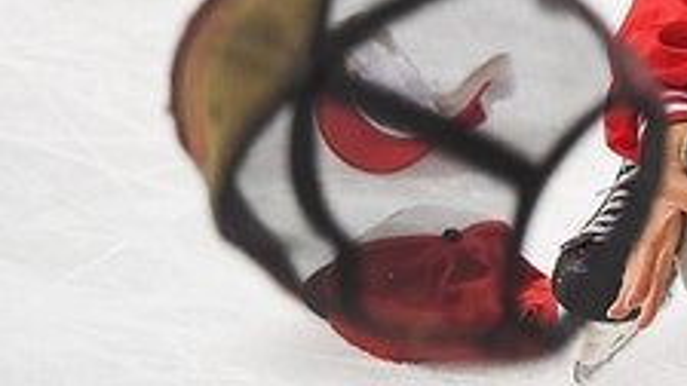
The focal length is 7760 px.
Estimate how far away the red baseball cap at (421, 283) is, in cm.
621.9
